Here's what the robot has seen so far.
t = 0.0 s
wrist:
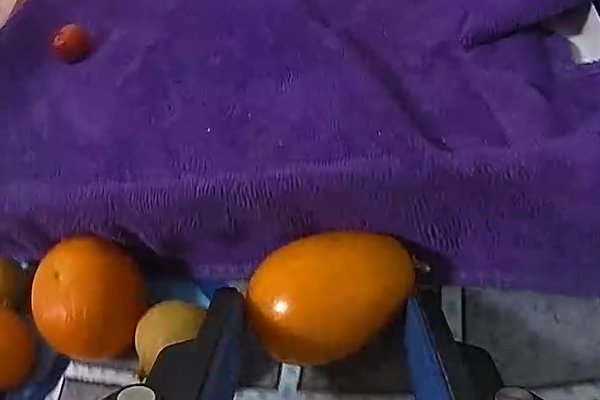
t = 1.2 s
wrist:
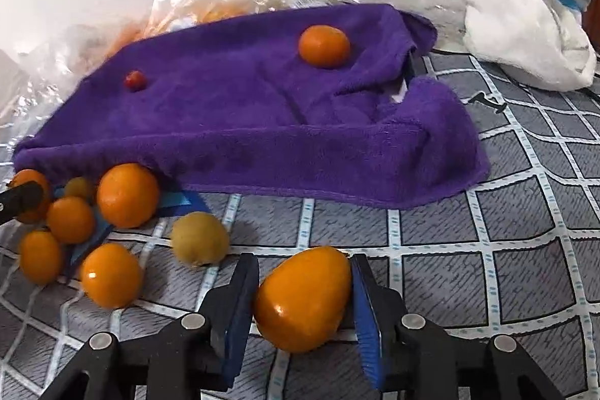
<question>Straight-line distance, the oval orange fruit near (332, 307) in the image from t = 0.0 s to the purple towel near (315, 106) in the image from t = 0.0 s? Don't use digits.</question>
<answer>nine centimetres</answer>
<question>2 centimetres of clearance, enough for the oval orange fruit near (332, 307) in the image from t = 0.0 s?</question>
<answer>no</answer>
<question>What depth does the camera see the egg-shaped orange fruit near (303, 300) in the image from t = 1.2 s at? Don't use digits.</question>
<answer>ten centimetres</answer>
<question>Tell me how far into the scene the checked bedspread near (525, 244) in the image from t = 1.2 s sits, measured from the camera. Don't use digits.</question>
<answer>twelve centimetres</answer>
